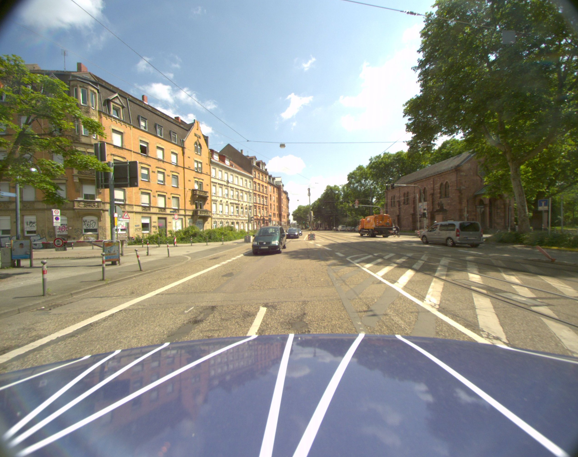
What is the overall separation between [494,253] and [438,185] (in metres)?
25.8

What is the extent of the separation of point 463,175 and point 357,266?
3119 centimetres

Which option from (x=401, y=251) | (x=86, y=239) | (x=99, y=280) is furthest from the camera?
(x=86, y=239)

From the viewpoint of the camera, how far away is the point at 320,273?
26.5 ft

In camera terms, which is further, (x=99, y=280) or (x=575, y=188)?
(x=575, y=188)

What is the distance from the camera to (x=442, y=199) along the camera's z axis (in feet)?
107

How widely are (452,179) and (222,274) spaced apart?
36.7m

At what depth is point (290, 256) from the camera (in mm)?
11955

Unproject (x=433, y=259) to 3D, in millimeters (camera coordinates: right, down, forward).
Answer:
(7169, 1548, 10162)

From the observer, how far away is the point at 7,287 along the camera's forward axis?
672cm

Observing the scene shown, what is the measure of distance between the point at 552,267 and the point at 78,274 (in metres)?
18.2

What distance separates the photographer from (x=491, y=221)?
30105 millimetres

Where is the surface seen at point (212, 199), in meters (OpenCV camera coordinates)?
(-14.48, -5.44, 39.35)

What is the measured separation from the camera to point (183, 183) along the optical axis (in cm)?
3370

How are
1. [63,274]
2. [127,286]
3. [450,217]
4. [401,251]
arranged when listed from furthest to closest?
1. [450,217]
2. [401,251]
3. [63,274]
4. [127,286]

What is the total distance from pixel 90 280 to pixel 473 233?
19338 mm

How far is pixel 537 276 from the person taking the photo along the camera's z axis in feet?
21.5

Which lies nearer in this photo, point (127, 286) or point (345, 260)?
point (127, 286)

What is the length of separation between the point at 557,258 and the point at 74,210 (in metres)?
38.1

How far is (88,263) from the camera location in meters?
11.5

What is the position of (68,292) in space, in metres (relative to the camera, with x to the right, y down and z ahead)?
(-6.46, 1.86, 6.17)

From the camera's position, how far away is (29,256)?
9662 mm

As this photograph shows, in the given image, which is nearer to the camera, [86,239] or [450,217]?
[86,239]
